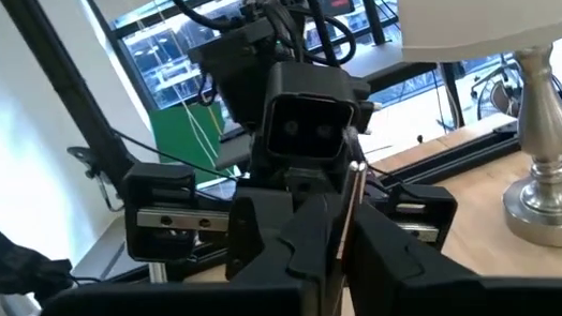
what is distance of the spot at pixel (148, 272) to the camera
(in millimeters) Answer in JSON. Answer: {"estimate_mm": 719}
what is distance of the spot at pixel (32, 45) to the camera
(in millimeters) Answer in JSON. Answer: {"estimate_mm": 541}
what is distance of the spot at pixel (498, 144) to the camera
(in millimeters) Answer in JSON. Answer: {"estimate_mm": 630}
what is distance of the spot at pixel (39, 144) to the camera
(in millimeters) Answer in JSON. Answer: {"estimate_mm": 2946}
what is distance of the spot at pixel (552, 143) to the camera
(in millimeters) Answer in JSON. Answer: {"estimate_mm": 386}
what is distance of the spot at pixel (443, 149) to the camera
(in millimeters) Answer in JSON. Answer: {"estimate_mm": 706}
